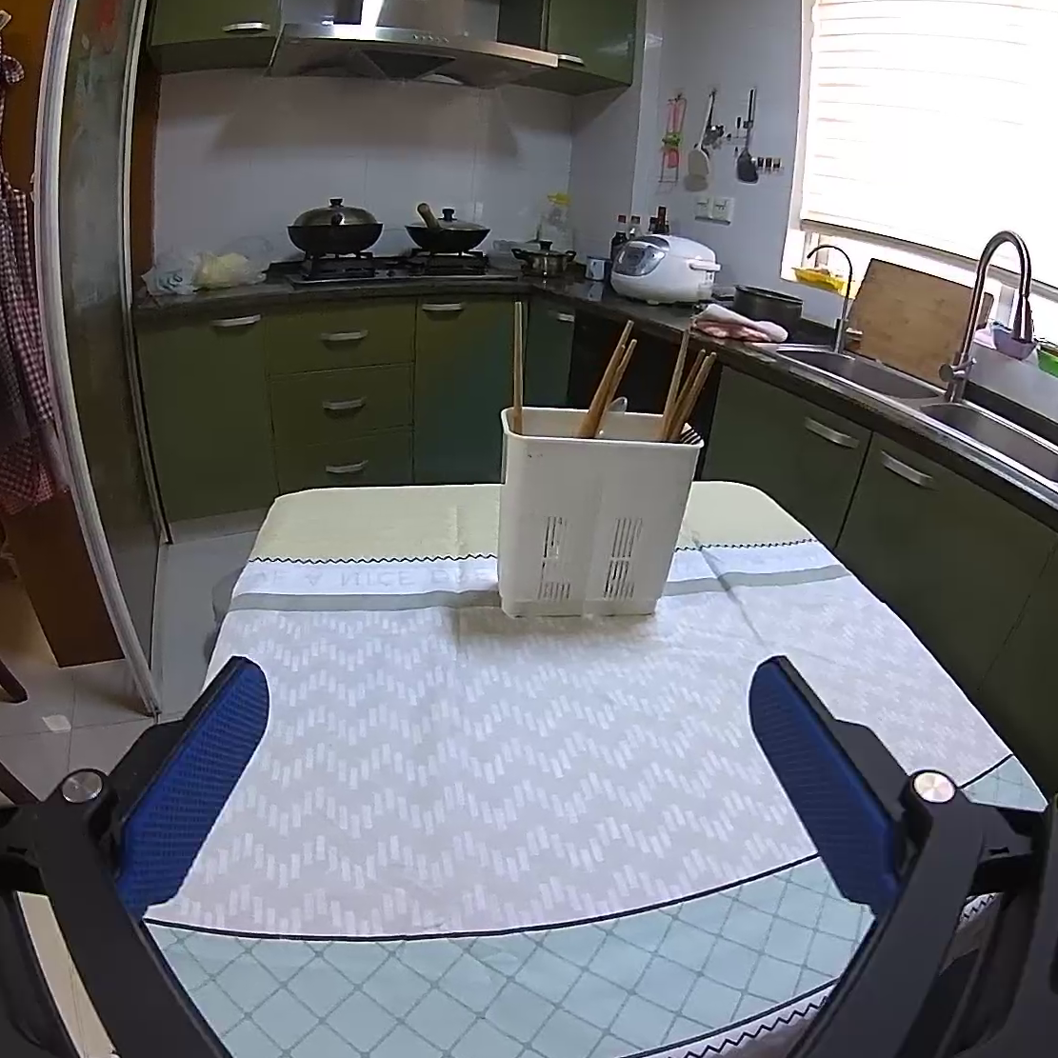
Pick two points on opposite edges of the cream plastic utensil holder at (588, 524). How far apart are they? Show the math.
Real size: about 13.9 cm
Edge pixels: (500, 511), (682, 517)
Size in the image = sqrt((682 - 500)^2 + (517 - 511)^2) = 182 px
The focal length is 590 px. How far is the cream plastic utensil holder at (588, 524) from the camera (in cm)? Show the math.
Distance from the camera = focal length * real size / size in the image = 590 * 13.9 / 182 = 45.1 cm
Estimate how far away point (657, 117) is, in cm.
184.6
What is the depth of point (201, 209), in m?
1.721
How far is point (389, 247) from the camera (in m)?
2.111
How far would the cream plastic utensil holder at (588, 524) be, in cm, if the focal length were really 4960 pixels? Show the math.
Distance from the camera = focal length * real size / size in the image = 4960 * 13.9 / 182 = 378.8 cm
